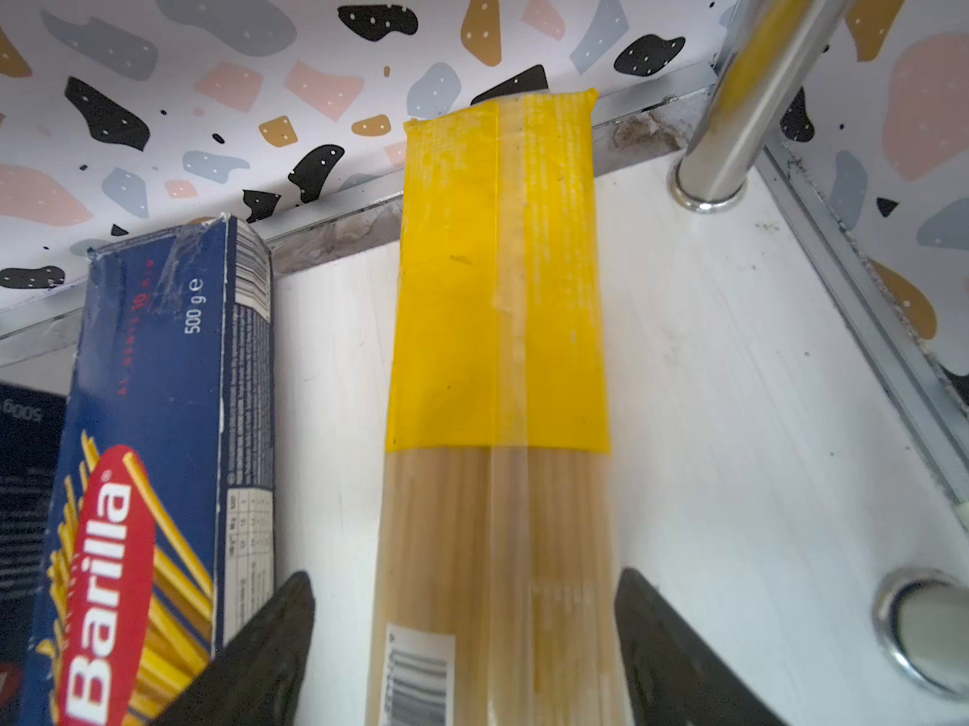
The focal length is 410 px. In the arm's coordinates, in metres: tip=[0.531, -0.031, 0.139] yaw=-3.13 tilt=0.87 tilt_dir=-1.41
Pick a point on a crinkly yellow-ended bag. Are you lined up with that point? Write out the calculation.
Crinkly yellow-ended bag: at (496, 646)
Going straight down, the gripper lands at: (482, 584)
Error right in the image ~ 0.004 m
Error up in the image ~ -0.014 m
Image right, in the arm's axes = (cos(yaw), sin(yaw)) = (cos(-3.13), sin(-3.13)) = (-1.000, -0.012)
Image up, in the arm's axes = (-sin(yaw), cos(yaw)) = (0.012, -1.000)
Move = error right * image right + error up * image up = 0.004 * (-1.000, -0.012) + (-0.014) * (0.012, -1.000) = (-0.004, 0.014) m
Goal = tip + move = (0.531, -0.031) + (-0.004, 0.014) = (0.527, -0.017) m
Distance to move = sqrt((-0.004)**2 + 0.014**2) = 0.015 m
Lined up (within 0.02 m)? 0.015 < 0.02, so yes
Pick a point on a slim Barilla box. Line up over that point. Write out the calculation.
Slim Barilla box: at (157, 561)
Going straight down, the gripper lands at: (482, 584)
Error right in the image ~ -0.099 m
Error up in the image ~ 0.005 m
Image right, in the arm's axes = (cos(yaw), sin(yaw)) = (cos(-3.13), sin(-3.13)) = (-1.000, -0.012)
Image up, in the arm's axes = (-sin(yaw), cos(yaw)) = (0.012, -1.000)
Move = error right * image right + error up * image up = -0.099 * (-1.000, -0.012) + 0.005 * (0.012, -1.000) = (0.099, -0.004) m
Goal = tip + move = (0.531, -0.031) + (0.099, -0.004) = (0.630, -0.035) m
Distance to move = sqrt(0.099**2 + (-0.004)**2) = 0.099 m
Already lined up (within 0.02 m)? 0.099 >= 0.02, so no
